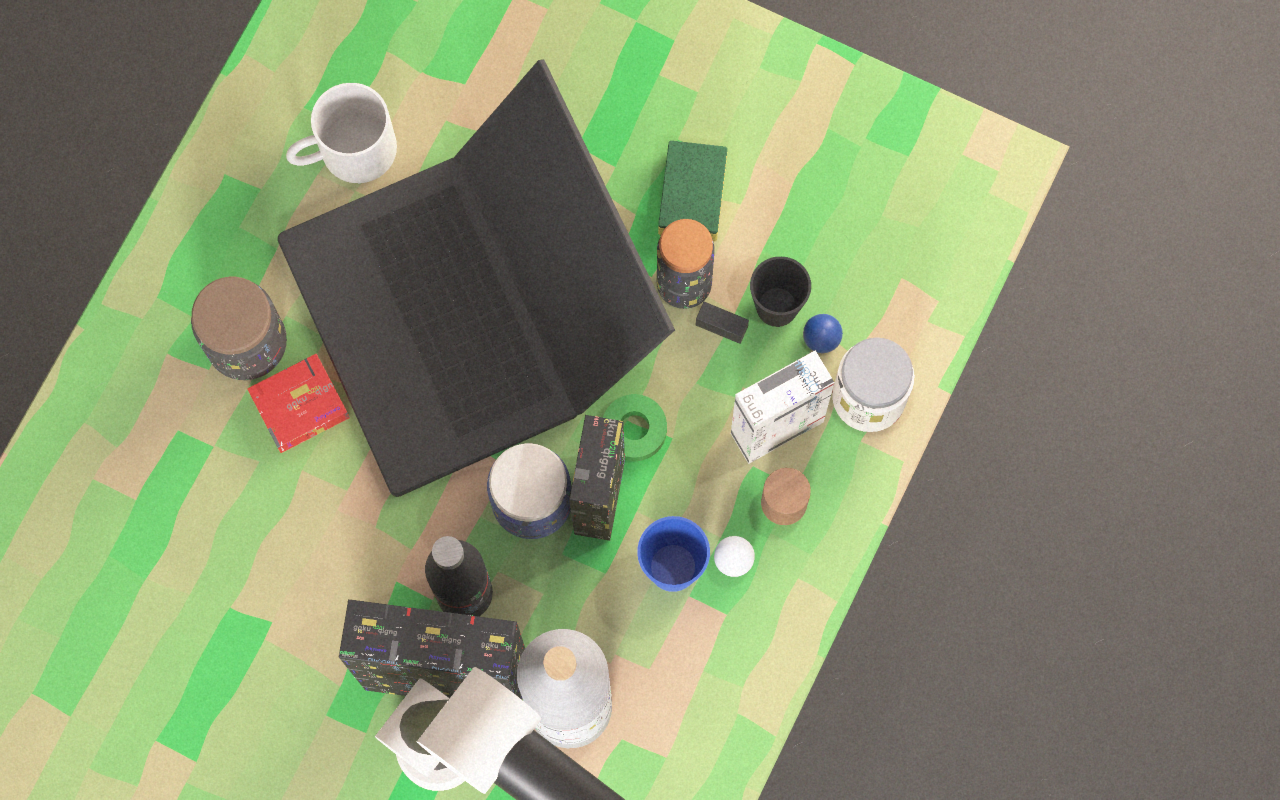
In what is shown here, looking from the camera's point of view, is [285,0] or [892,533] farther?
[892,533]

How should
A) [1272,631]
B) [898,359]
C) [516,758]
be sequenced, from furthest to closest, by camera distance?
[1272,631] > [898,359] > [516,758]

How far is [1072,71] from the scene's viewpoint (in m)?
3.630

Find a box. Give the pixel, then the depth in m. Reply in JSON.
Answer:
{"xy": [597, 477], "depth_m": 2.523}

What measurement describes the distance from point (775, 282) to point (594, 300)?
0.218 m

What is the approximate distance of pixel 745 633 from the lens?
2661mm

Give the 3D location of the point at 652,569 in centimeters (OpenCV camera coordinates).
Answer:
(1.3, 18.0, 267.4)

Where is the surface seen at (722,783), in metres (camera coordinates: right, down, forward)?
(0.086, 0.399, 2.622)

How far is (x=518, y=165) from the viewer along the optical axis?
2696 mm

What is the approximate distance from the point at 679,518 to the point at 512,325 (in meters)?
0.300

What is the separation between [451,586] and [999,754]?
1.140m

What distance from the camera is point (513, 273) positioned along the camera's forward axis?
2.743 meters

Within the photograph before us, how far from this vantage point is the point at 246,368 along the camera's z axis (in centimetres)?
268.2

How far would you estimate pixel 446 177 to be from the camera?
277.6 centimetres

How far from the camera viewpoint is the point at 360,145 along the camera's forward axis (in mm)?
2795

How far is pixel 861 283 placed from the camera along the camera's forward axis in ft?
9.043

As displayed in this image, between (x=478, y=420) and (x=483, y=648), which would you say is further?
(x=478, y=420)

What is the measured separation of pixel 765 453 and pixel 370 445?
1.389 feet
